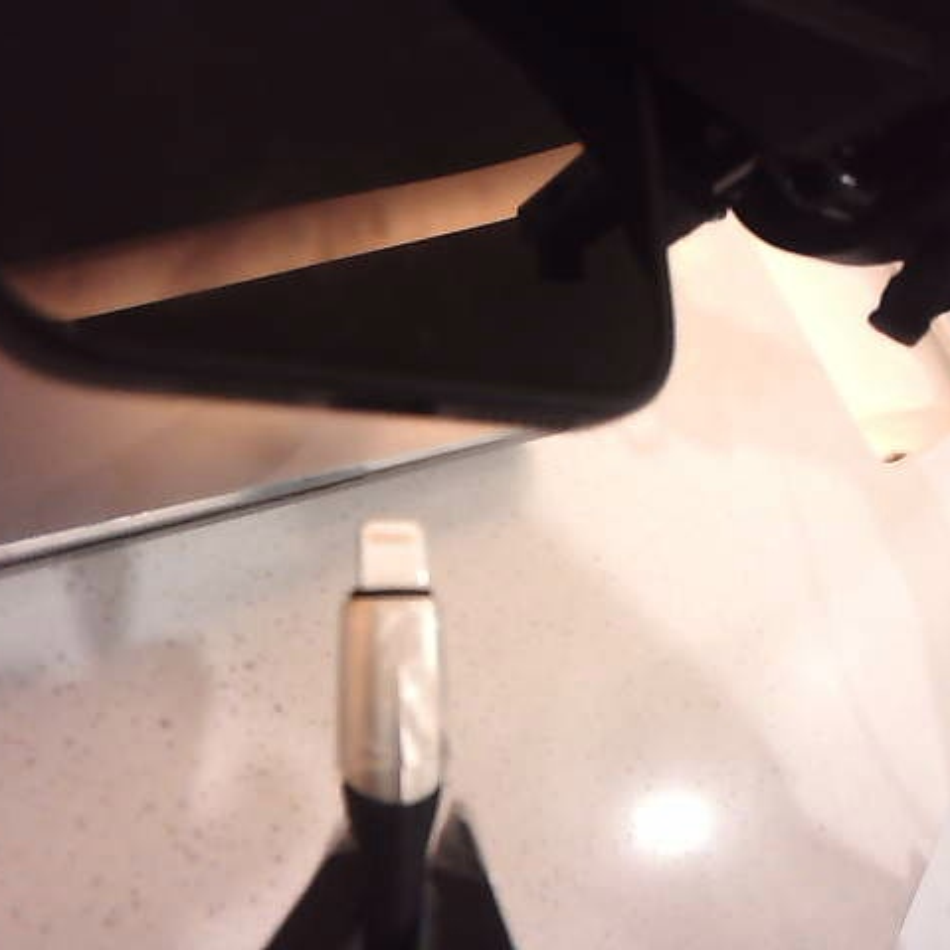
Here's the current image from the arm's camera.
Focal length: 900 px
The axial distance from the jaws to the phone is 32 mm.
Before approaching the phone, the arm must first move 9 mm left and 57 mm up.
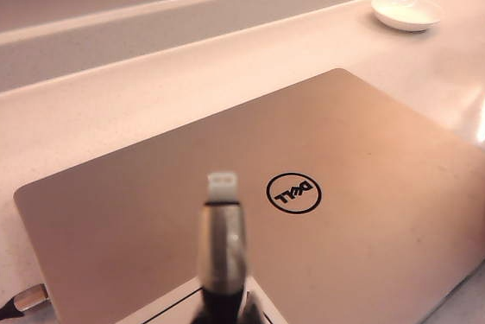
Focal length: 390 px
The axial distance from the jaws to the closed laptop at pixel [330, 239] is 132 mm.
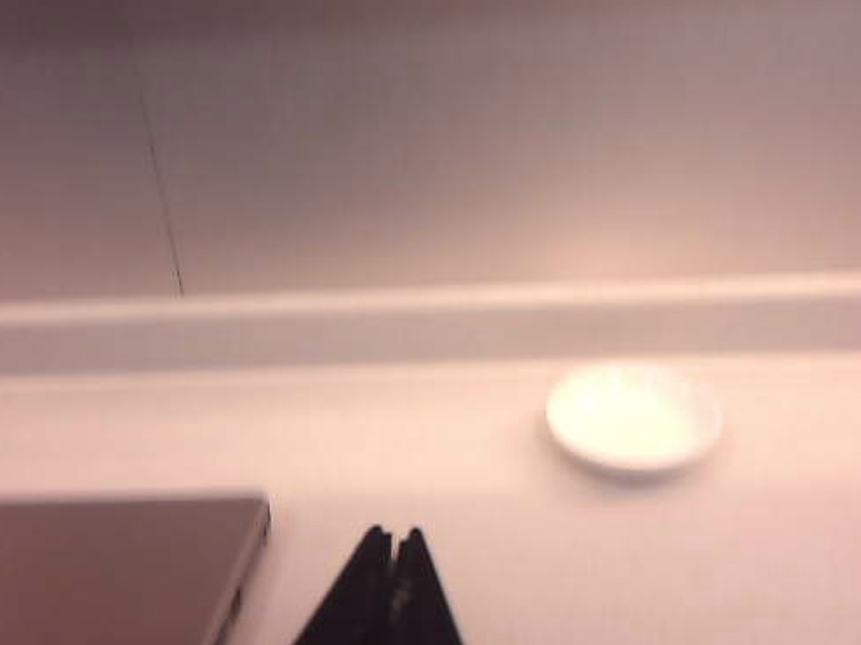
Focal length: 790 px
The axial distance from the jaws to the small white dish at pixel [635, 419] is 305 mm.
